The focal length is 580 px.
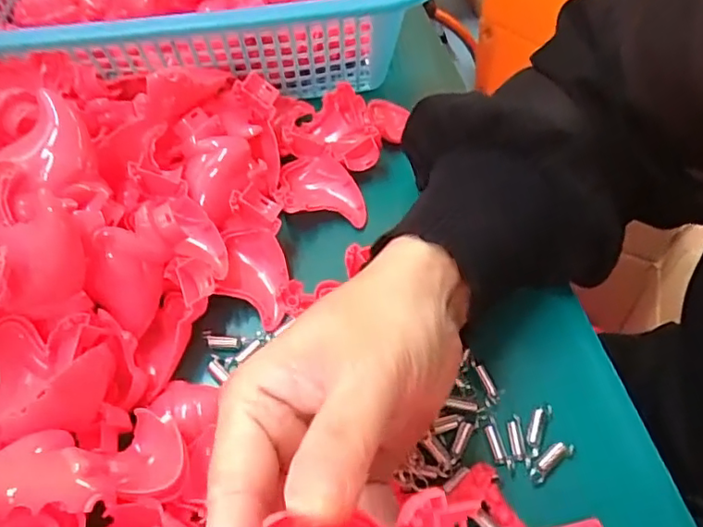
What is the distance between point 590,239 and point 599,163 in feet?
0.145

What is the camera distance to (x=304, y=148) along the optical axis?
37.8 centimetres

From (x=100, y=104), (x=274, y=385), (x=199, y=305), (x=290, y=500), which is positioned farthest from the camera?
(x=100, y=104)

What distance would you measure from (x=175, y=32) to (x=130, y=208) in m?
0.113

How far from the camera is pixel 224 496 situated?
0.538 feet

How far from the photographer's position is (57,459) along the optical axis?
22.4 centimetres

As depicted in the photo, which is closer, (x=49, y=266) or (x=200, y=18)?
(x=49, y=266)

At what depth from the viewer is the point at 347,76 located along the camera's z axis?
425 millimetres

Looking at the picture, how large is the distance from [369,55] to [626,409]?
276 mm

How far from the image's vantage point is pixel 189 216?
0.330 metres

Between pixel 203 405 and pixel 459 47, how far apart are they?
1590 millimetres

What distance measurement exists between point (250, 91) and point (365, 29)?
0.084 m

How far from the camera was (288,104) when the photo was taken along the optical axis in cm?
41.3

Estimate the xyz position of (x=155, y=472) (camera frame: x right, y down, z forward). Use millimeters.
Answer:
(-86, 92, 254)

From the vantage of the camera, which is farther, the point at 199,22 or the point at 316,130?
the point at 316,130

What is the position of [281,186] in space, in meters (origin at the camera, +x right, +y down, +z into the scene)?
(-0.044, -0.049, 0.369)

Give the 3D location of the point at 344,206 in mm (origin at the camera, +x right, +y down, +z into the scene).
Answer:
(-4, -36, 367)

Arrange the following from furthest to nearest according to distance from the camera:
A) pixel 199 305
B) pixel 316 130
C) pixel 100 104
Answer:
1. pixel 316 130
2. pixel 100 104
3. pixel 199 305

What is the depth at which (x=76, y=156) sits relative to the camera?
0.301m

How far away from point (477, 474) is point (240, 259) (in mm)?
174

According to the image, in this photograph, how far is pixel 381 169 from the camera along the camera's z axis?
0.388 meters

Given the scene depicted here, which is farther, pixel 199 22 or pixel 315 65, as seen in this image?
pixel 315 65

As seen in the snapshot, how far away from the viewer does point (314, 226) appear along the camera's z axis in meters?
0.360
